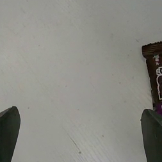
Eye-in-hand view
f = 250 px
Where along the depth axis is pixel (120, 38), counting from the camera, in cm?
32.0 centimeters
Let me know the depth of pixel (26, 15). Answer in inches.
14.3 inches
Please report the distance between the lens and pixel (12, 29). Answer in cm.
36.4 centimeters
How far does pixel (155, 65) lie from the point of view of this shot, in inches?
11.2 inches
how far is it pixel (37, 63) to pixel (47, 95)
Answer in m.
0.047 meters
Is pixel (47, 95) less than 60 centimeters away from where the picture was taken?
Yep
